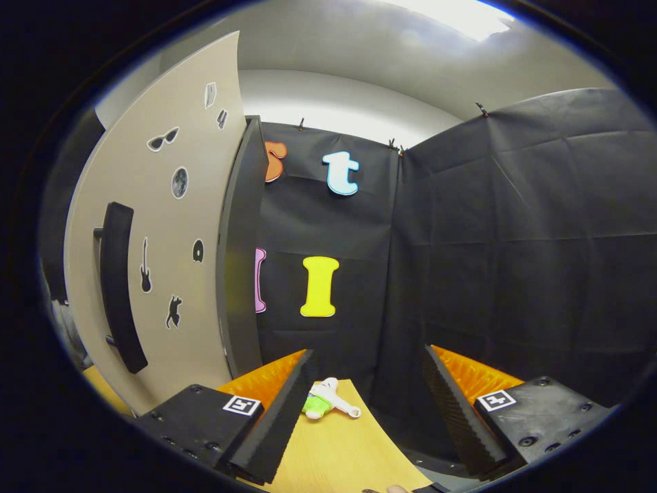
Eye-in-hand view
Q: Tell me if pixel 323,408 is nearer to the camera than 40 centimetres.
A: No
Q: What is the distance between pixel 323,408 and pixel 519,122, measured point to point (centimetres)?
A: Best guess: 130.5 centimetres.
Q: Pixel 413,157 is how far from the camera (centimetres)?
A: Its depth is about 104.8 centimetres.
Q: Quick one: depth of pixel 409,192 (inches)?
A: About 40.6 inches.
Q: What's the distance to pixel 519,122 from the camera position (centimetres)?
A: About 43.8 centimetres.
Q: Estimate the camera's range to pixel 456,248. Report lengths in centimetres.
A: Close to 70.9 centimetres.
